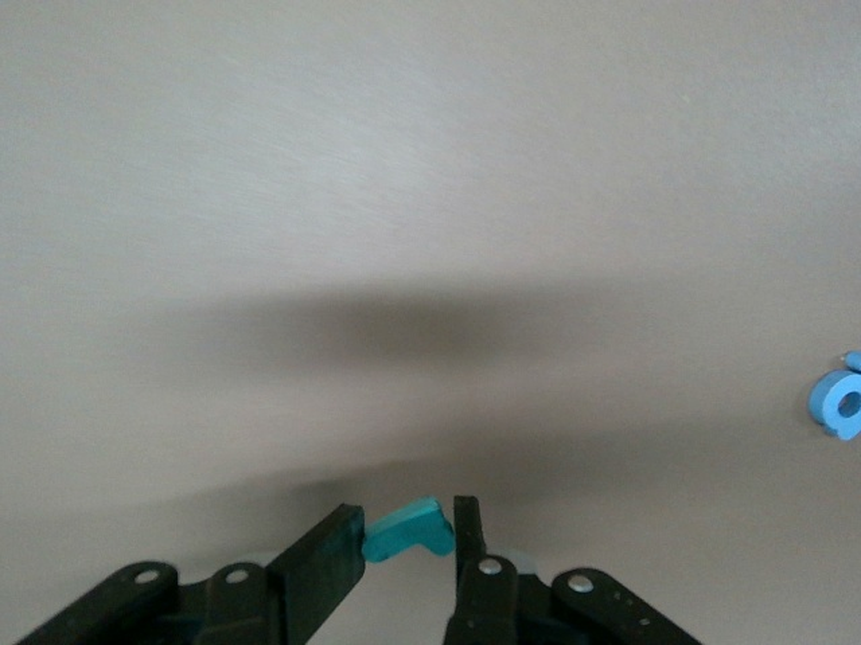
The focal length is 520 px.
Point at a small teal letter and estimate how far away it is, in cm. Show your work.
Pixel: (408, 528)
Endpoints: (364, 533), (451, 525)
Size in pixels = √((451 − 364)² + (533 − 525)²) = 87 px
True size ≈ 2.4 cm
Distance = focal length × true size / size in pixels = 520 × 2.4 / 87 = 14.3 cm
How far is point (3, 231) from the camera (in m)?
0.171
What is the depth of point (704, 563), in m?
0.218
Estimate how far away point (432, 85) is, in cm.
17.7
